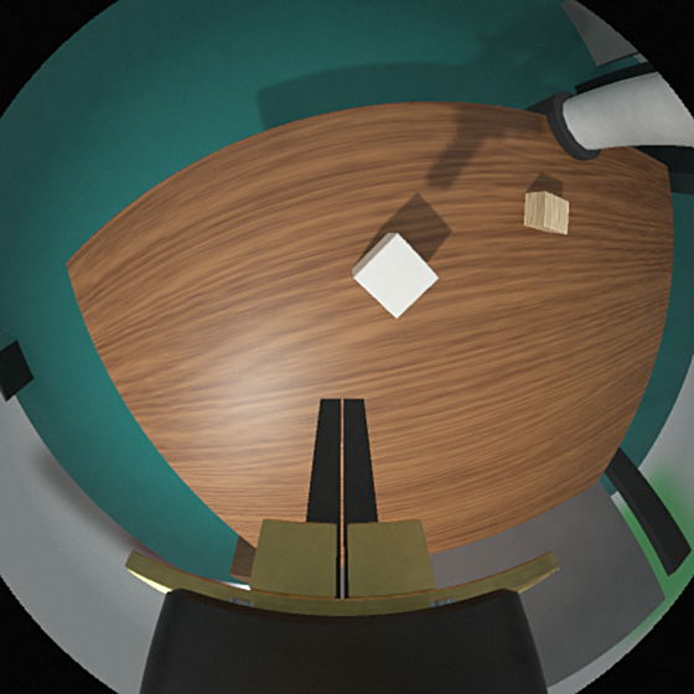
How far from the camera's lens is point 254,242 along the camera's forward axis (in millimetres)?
213

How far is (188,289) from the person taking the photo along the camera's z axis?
8.98 inches

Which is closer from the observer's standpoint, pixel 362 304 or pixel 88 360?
pixel 362 304

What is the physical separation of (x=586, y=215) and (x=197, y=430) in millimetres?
589

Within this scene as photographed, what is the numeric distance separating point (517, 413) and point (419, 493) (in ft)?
0.68

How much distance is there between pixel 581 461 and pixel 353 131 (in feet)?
2.50

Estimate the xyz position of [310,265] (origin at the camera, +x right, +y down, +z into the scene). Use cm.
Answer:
(-3.3, -7.3, 22.4)

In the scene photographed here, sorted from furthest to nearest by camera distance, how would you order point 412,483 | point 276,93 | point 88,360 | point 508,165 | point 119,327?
1. point 88,360
2. point 276,93
3. point 412,483
4. point 119,327
5. point 508,165

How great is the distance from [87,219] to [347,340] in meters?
1.48

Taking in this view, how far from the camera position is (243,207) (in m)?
0.20

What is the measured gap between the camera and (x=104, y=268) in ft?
0.68

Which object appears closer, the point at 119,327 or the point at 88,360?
the point at 119,327

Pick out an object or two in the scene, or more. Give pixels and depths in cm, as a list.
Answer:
- block (394,274): 18.3 cm

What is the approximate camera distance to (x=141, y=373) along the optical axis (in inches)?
10.67

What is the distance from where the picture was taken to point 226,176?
7.23 inches

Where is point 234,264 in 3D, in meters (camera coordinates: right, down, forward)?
(-0.106, -0.078, 0.220)

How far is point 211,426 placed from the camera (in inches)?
12.05

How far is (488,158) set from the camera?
0.576ft
